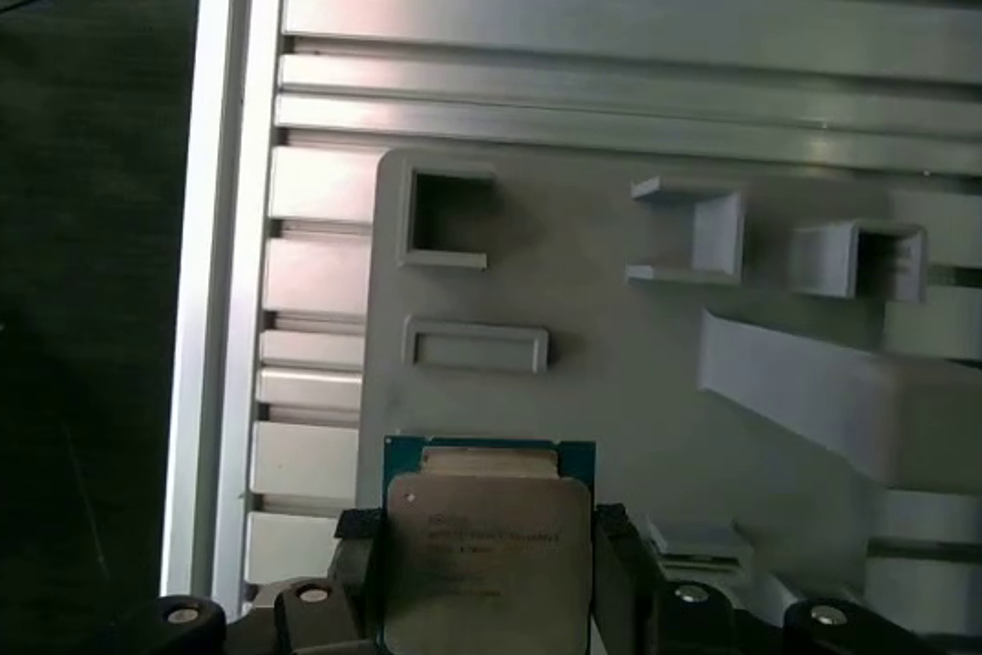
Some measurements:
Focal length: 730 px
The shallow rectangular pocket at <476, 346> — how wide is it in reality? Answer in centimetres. Approximately 1.9 centimetres.
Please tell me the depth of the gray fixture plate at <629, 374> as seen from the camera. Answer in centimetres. Approximately 30.5 centimetres.
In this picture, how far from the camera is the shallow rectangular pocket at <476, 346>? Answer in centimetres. Approximately 29.6 centimetres.
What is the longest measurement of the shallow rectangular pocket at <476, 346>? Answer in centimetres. Approximately 5.8 centimetres.
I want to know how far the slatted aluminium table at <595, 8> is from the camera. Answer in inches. Approximately 12.3 inches.
